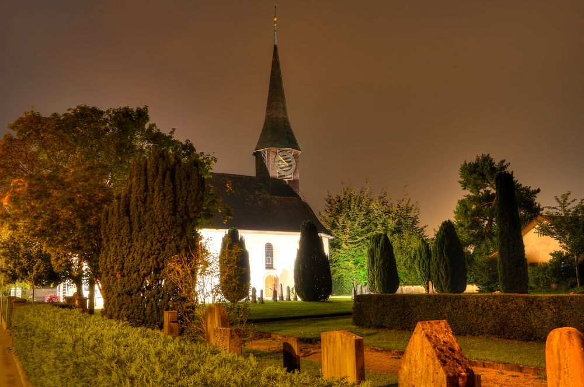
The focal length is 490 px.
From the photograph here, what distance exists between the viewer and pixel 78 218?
51.8 feet

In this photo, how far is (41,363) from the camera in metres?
8.03

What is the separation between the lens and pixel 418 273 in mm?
34656

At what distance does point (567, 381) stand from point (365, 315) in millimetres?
15652

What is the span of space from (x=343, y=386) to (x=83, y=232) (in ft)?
47.3

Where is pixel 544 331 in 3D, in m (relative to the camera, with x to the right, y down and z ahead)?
(6.67, 3.64, 13.02)

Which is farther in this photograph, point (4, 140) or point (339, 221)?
point (339, 221)

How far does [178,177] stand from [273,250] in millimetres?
36523

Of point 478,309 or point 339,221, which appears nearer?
point 478,309

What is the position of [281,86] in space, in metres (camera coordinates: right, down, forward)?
(-1.30, -12.87, 59.41)

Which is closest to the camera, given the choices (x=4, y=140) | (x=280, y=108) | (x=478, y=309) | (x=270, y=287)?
(x=478, y=309)

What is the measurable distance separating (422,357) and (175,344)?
300cm

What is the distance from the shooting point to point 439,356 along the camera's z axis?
291 centimetres

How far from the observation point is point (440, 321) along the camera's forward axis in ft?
10.5

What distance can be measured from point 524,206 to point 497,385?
47646mm

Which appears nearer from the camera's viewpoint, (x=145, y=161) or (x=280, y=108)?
(x=145, y=161)

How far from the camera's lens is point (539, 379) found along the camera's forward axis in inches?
355

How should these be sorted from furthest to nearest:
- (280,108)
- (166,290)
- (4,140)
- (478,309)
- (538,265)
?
(280,108) > (538,265) > (4,140) > (478,309) > (166,290)

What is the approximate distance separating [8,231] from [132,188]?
933cm

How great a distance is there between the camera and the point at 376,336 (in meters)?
15.3

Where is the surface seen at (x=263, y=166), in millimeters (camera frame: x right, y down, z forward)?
(-3349, -3180, 57156)

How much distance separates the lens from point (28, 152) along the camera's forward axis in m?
18.3

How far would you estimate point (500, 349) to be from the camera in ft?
39.9
